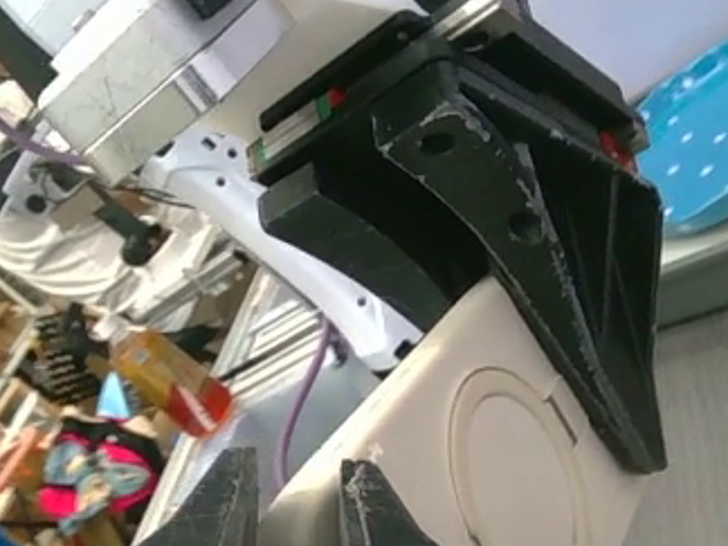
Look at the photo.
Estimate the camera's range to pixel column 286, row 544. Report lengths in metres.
Roughly 0.144 m from the viewpoint.

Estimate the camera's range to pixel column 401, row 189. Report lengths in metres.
Roughly 0.227 m from the viewpoint.

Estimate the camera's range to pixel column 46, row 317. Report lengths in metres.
Roughly 3.872 m from the viewpoint.

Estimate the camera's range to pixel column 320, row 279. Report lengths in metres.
Roughly 0.532 m from the viewpoint.

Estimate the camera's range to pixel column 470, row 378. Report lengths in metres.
Roughly 0.199 m from the viewpoint.

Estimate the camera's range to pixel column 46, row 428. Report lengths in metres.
Roughly 3.133 m from the viewpoint.

